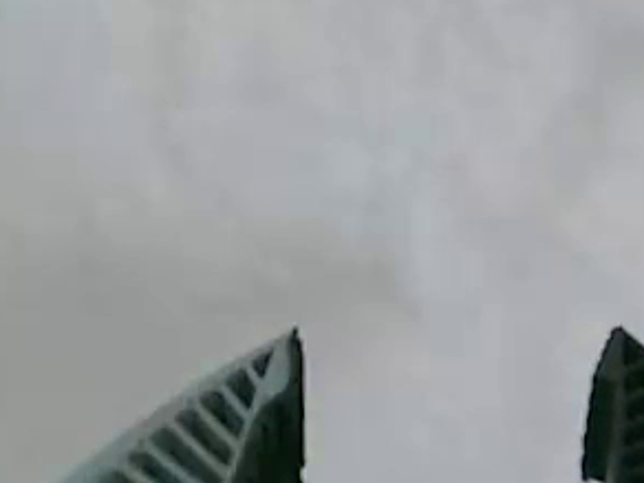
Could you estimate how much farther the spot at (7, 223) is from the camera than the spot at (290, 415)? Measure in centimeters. 8
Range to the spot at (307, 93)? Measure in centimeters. 19
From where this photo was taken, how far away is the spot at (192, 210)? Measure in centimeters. 19
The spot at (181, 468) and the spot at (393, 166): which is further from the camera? spot at (393, 166)
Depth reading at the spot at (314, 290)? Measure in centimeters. 19
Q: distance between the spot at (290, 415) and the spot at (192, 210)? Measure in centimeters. 8
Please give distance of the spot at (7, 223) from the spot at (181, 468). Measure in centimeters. 11
